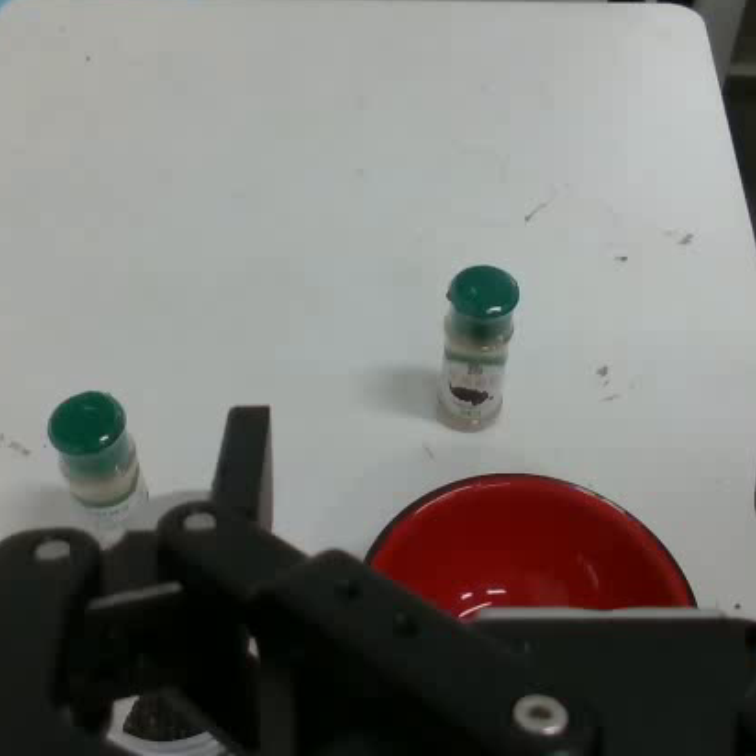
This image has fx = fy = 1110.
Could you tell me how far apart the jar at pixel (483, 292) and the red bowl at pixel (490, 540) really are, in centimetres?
Roughly 12 centimetres in a straight line.

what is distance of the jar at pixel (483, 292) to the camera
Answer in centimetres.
That's 57 centimetres.

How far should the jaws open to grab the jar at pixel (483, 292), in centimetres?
About 3 centimetres.

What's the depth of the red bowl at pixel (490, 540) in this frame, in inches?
Estimated at 22 inches.

